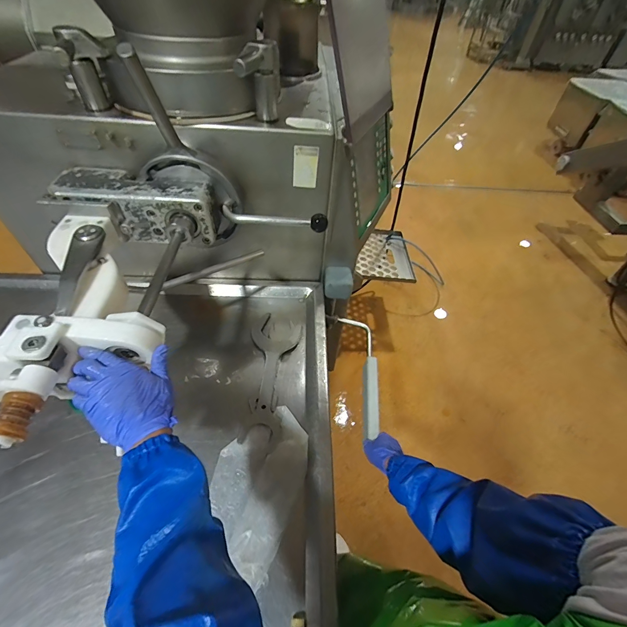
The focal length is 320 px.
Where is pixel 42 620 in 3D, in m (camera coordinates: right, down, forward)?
(-0.393, 0.445, 0.464)

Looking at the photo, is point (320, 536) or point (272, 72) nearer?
point (320, 536)

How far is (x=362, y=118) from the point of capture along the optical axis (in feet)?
2.459

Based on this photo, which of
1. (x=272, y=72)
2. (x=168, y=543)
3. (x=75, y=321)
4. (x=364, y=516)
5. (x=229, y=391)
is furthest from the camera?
(x=364, y=516)

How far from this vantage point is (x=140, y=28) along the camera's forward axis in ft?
1.816

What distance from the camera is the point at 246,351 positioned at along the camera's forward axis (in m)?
0.842

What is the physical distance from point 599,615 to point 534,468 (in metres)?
1.654

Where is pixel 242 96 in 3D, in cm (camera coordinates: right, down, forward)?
(-14.0, -43.0, 63.4)

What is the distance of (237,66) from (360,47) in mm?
271

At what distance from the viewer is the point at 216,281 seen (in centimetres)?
93.1

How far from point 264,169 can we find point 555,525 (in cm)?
72.7

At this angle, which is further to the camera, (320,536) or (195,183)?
(195,183)

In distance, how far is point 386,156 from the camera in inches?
39.18

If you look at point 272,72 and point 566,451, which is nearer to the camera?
point 272,72

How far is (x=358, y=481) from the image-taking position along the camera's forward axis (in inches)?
55.10

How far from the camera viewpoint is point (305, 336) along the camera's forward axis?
0.827m

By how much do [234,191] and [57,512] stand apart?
0.677 meters

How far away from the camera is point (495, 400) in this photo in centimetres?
171.2

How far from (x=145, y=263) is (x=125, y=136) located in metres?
0.338

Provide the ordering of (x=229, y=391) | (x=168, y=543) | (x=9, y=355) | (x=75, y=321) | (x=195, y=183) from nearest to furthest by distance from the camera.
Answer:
(x=168, y=543), (x=9, y=355), (x=75, y=321), (x=195, y=183), (x=229, y=391)

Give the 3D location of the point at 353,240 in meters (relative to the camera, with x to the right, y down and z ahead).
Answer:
(0.111, -0.204, 0.890)

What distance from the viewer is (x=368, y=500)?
136.5 centimetres

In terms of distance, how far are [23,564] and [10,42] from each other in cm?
125.7
